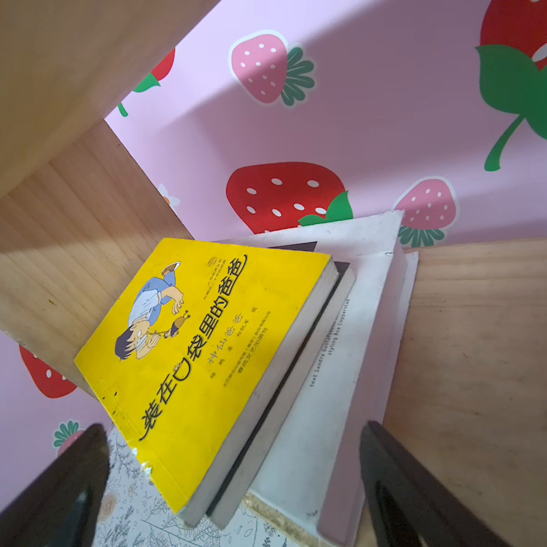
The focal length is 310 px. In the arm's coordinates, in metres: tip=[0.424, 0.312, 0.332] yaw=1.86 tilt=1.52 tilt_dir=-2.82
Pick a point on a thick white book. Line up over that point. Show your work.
Thick white book: at (307, 479)
Going straight down, the gripper lands at: (314, 527)
Gap right in the image ~ 0.001 m
Gap up in the image ~ 0.015 m
Image right, in the arm's axes = (cos(yaw), sin(yaw)) = (cos(1.86), sin(1.86)) = (-0.285, 0.958)
Image up, in the arm's axes = (-sin(yaw), cos(yaw)) = (-0.958, -0.285)
Move = gap right * image right + gap up * image up = 0.001 * (-0.285, 0.958) + 0.015 * (-0.958, -0.285) = (-0.015, -0.003) m
Target = tip + move = (0.424, 0.312) + (-0.015, -0.003) = (0.409, 0.309) m
Distance to move = sqrt((-0.015)**2 + (-0.003)**2) = 0.015 m
Lined up already (within 0.02 m)? 0.015 < 0.02, so yes
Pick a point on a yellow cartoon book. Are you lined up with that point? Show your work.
Yellow cartoon book: at (185, 358)
Going straight down, the gripper lands at: (314, 527)
Gap right in the image ~ -0.054 m
Gap up in the image ~ 0.088 m
Image right, in the arm's axes = (cos(yaw), sin(yaw)) = (cos(1.86), sin(1.86)) = (-0.285, 0.958)
Image up, in the arm's axes = (-sin(yaw), cos(yaw)) = (-0.958, -0.285)
Move = gap right * image right + gap up * image up = -0.054 * (-0.285, 0.958) + 0.088 * (-0.958, -0.285) = (-0.069, -0.077) m
Target = tip + move = (0.424, 0.312) + (-0.069, -0.077) = (0.355, 0.235) m
Distance to move = sqrt((-0.069)**2 + (-0.077)**2) = 0.103 m
Lined up (within 0.02 m)? 0.103 >= 0.02, so no
